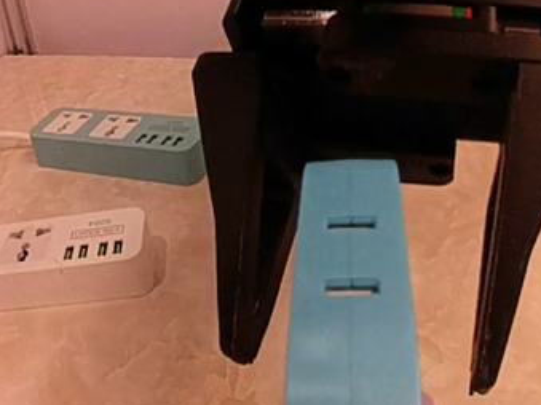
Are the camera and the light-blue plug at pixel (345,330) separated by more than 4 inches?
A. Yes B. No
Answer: B.
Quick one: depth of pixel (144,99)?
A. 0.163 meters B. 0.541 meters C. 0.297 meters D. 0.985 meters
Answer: B.
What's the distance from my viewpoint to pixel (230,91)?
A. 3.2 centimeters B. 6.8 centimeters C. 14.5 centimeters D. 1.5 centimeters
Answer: C.
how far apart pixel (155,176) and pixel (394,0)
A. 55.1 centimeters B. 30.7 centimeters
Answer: B.
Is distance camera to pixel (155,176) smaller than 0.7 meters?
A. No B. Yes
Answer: B.
